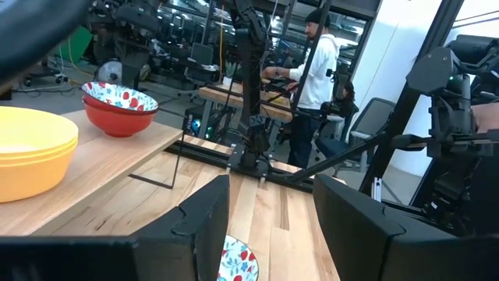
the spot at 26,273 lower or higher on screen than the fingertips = lower
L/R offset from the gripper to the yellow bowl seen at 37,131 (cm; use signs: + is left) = 25.9
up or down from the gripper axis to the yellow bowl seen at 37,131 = down
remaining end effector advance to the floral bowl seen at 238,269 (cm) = 20.1
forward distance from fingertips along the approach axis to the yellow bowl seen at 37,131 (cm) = 18.0
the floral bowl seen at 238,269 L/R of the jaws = left
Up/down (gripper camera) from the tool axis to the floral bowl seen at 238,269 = down
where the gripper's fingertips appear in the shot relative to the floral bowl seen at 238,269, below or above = above
